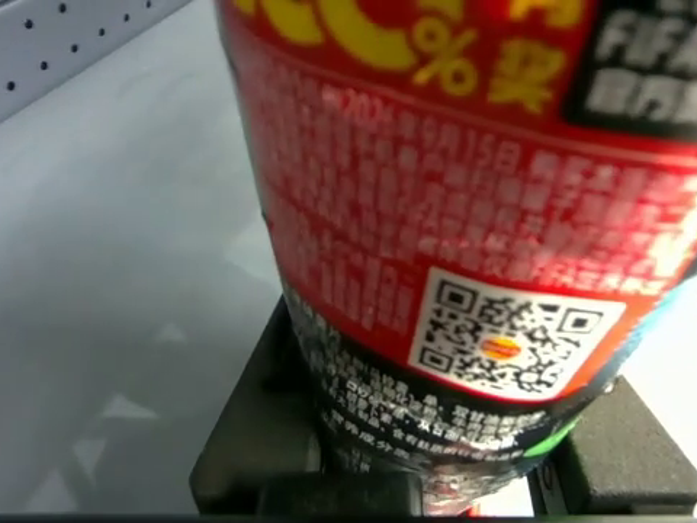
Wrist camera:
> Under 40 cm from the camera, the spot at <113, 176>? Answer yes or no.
yes
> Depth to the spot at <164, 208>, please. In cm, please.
approximately 25.1 cm
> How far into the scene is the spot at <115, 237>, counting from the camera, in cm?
approximately 23.6 cm
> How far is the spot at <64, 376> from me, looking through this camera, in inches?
approximately 7.6 in
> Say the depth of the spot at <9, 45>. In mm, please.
approximately 278 mm
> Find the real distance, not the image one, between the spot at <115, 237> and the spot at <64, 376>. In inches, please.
approximately 2.8 in
